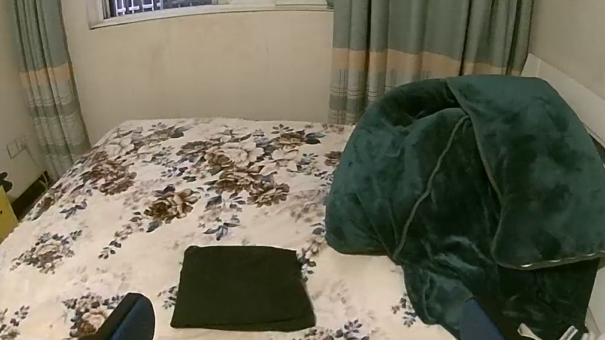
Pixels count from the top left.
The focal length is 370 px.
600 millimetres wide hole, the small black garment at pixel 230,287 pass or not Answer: Yes.
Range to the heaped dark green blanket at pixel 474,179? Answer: About 857 millimetres.
